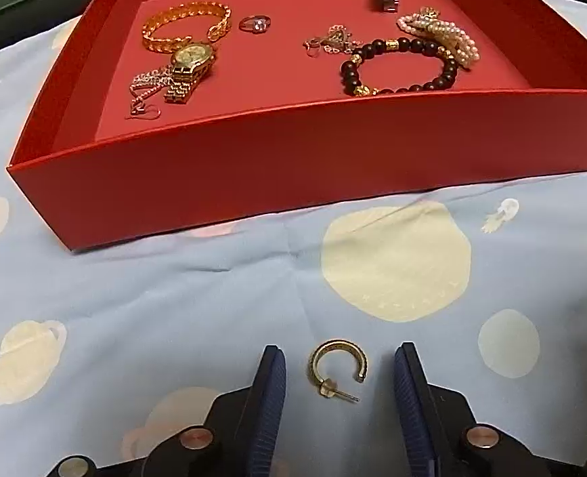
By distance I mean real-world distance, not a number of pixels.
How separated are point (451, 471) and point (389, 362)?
5.9 cm

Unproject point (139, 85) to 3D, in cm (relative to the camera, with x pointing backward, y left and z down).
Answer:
(-20.9, 8.6, -8.4)

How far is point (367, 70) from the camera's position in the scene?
0.688 ft

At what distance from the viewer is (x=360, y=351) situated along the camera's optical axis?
4.99 inches

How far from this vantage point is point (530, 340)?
0.124 meters

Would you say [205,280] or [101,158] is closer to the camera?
[101,158]

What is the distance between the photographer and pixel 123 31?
0.241 m

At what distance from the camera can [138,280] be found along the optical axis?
0.145m

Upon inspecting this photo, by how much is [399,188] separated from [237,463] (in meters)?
0.116

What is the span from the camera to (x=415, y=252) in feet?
0.478

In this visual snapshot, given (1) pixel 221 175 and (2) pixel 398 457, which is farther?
(1) pixel 221 175

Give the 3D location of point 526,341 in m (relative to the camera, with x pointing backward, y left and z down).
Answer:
(-0.124, -0.078, 0.035)

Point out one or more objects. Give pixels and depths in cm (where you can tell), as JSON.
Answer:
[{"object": "ring", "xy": [254, 22]}, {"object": "red tray", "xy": [314, 153], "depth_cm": 13.3}, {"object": "gold bracelet", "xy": [185, 21]}, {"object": "gold watch", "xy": [189, 68], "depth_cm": 19.8}, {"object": "dark bead bracelet", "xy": [399, 66]}]

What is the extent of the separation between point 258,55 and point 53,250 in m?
0.149

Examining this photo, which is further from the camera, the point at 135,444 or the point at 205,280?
the point at 205,280

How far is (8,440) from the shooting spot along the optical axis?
113mm

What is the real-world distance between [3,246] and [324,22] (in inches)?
8.77

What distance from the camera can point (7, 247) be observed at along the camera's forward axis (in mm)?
160
